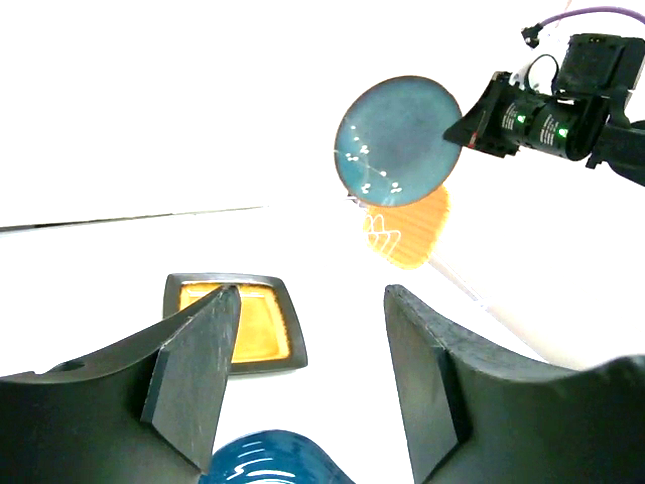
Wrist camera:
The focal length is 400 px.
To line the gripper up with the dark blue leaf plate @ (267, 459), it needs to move six centimetres to the left.
